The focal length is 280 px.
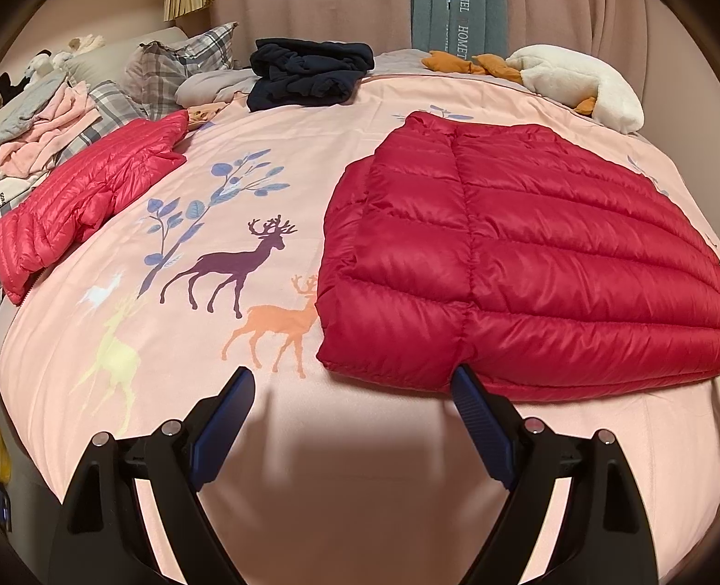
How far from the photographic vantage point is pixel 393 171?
0.484 feet

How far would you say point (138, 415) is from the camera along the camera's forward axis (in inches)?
4.92

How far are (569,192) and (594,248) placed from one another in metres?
0.039

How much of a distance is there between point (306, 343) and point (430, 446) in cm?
8.9

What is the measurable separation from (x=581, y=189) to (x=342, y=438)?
19.2 cm

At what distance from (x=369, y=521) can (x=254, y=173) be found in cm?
37.0

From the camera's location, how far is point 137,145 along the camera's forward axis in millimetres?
327

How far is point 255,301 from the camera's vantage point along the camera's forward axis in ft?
0.601

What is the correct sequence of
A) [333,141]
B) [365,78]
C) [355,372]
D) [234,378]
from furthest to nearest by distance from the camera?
[365,78]
[333,141]
[355,372]
[234,378]

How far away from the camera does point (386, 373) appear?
118 mm

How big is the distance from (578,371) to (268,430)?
15.6 cm

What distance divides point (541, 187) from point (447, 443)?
0.145 m

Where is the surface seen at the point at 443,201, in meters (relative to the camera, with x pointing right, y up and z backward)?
(0.041, 0.044, -0.129)

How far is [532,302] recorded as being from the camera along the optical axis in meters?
0.105

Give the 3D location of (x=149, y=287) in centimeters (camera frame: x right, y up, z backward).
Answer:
(-18.4, 0.4, -19.8)

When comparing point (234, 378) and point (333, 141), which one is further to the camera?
point (333, 141)

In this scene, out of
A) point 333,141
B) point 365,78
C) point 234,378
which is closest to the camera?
point 234,378

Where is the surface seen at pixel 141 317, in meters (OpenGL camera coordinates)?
(-0.174, -0.020, -0.177)

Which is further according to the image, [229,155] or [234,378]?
[229,155]

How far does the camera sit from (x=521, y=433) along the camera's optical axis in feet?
0.215

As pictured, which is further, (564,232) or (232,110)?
(232,110)

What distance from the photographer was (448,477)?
0.355 feet

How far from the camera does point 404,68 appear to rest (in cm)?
66.3
